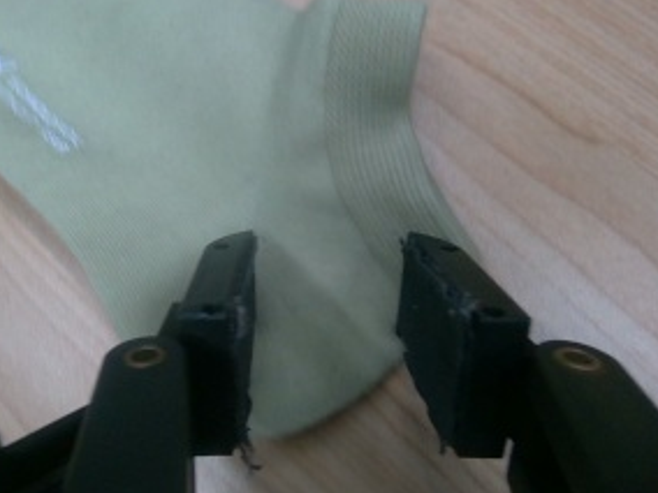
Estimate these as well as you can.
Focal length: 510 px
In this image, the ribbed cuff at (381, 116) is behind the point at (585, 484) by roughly 5 cm.
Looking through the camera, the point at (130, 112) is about 11 cm away.
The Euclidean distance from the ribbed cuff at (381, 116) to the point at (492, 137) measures 4 cm.
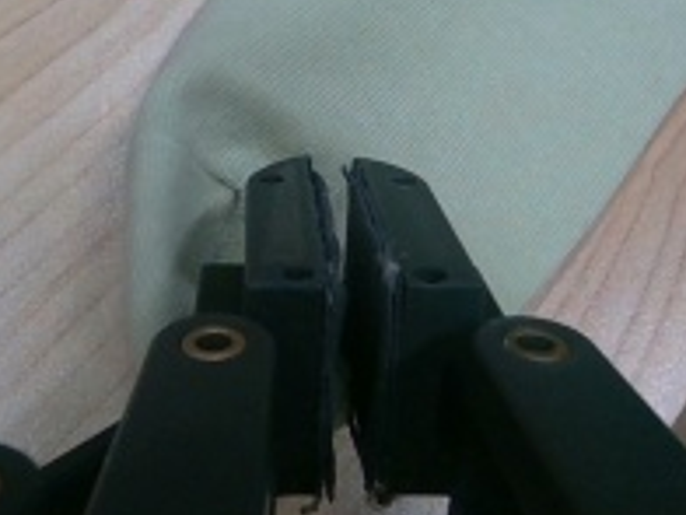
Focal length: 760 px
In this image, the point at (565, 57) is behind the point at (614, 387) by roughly 7 cm.
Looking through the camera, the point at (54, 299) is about 11 cm away.
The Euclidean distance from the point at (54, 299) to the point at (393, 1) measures 7 cm.
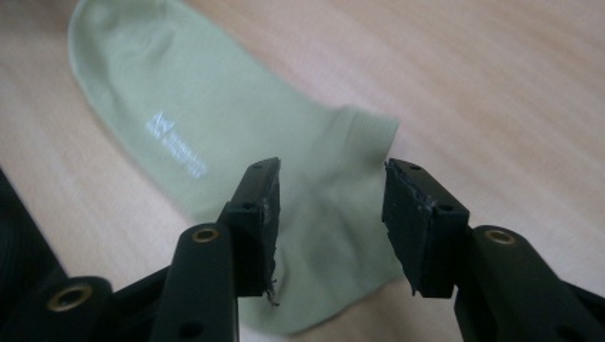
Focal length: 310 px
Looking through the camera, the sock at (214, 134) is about 15 cm away.
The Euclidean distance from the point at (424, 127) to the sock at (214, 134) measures 10 cm.
